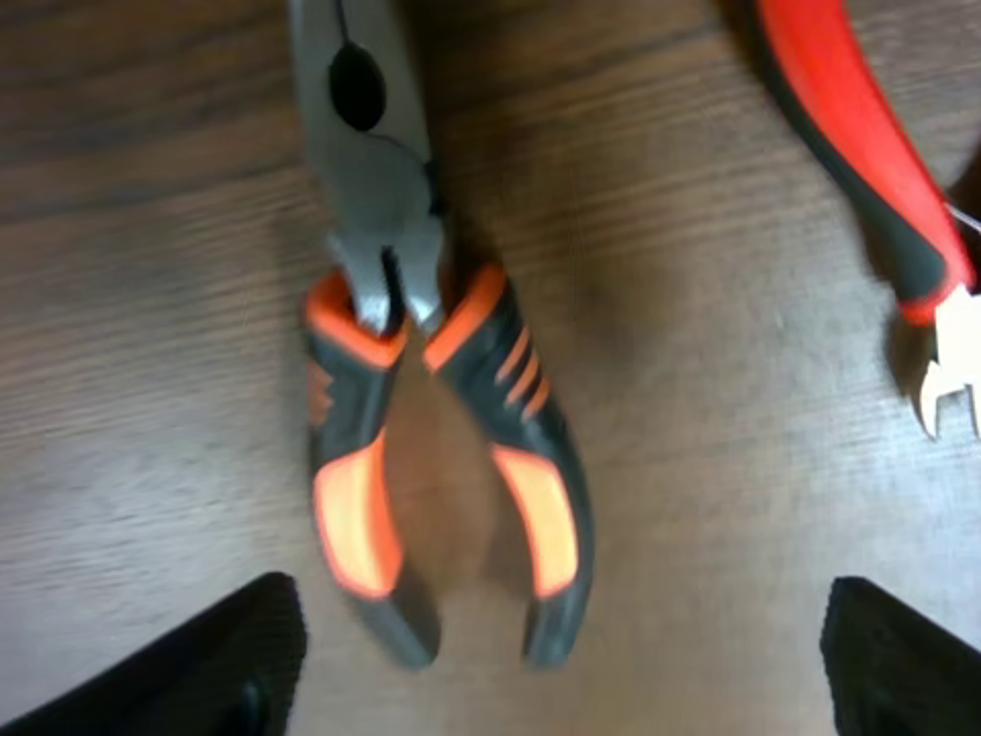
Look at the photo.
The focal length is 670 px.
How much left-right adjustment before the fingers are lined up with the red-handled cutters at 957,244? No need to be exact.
6 centimetres right to line up with the red-handled cutters at 957,244.
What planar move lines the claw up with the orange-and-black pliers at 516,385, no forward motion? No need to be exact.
1 centimetre left and 2 centimetres up.
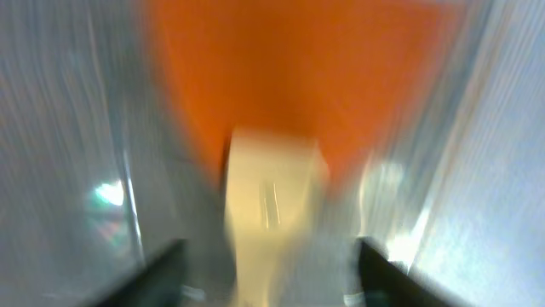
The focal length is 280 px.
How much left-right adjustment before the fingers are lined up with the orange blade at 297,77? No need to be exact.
1 centimetre right to line up with the orange blade at 297,77.
